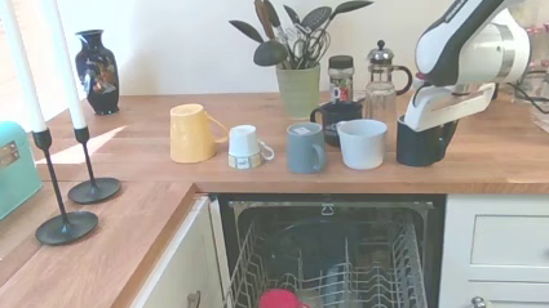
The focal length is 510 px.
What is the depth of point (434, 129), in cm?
100.6
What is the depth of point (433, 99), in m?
0.922
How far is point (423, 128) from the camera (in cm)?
95.1
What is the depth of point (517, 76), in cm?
81.2
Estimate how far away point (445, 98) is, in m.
0.938
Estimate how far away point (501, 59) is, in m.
0.788
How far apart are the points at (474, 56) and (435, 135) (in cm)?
25.9
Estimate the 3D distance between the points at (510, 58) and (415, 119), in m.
0.201
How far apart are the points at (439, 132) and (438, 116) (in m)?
0.053
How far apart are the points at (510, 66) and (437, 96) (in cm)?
15.2
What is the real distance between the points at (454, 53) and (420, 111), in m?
0.180
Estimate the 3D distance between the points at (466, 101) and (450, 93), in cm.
6.2
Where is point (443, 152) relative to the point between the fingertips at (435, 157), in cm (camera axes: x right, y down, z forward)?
1.1, -1.1, -1.4
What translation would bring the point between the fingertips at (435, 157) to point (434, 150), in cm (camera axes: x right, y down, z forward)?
-1.1, -1.6, -2.7
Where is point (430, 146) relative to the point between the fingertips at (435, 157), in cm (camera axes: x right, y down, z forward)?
-1.7, -2.4, -2.1
